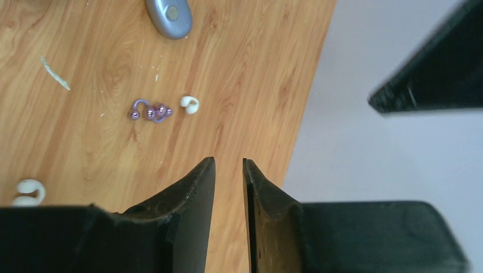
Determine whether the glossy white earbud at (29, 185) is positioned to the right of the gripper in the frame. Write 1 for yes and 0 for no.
0
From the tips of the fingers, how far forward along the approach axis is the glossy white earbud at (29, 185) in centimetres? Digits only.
2.3
